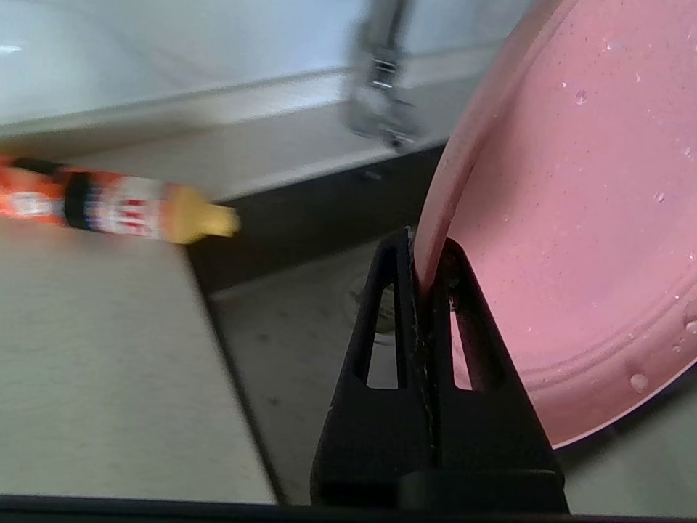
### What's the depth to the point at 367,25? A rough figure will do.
Roughly 45 centimeters.

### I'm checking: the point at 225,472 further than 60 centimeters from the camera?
no

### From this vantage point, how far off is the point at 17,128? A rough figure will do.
Close to 43 centimeters.

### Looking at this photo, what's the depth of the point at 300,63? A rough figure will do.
Somewhere near 49 centimeters.

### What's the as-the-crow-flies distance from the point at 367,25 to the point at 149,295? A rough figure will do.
32 centimeters

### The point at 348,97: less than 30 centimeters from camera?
no

